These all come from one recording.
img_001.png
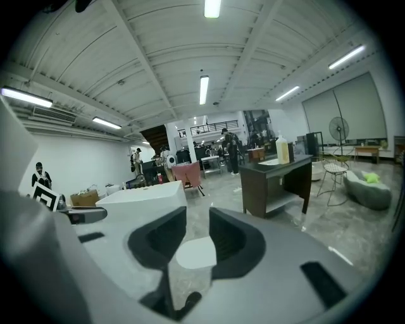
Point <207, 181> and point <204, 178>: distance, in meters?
around 0.40 metres

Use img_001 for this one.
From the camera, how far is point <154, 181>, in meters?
around 3.40 metres

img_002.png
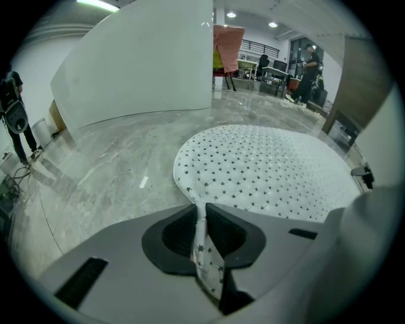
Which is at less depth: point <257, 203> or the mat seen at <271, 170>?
point <257, 203>

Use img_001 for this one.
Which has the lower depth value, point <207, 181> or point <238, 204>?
point <238, 204>

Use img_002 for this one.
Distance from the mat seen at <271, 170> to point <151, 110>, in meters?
around 0.51 metres

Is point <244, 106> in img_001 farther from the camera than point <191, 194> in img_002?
yes

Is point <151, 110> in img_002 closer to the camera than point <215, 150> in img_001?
yes

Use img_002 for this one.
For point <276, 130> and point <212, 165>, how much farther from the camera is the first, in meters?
around 0.11 metres

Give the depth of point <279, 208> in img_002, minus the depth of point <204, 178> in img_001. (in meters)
-3.54 metres

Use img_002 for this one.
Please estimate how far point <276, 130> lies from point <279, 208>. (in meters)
around 0.28 metres

